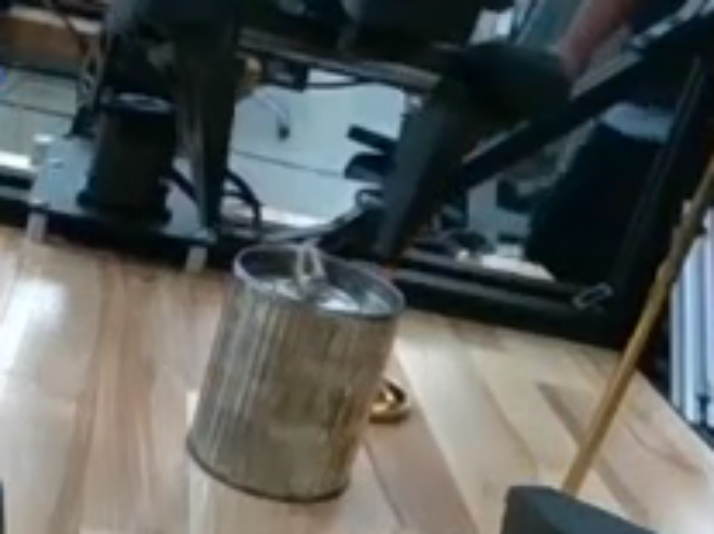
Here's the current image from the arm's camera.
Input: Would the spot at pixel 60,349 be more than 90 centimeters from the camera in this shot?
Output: No
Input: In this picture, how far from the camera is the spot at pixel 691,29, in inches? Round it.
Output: ~33 inches
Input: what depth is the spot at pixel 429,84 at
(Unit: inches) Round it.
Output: ~20 inches
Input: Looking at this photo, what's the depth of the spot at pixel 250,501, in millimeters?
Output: ~475 millimeters
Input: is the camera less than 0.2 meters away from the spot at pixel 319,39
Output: No
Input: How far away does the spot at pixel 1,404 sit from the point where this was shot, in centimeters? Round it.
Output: ~49 centimeters
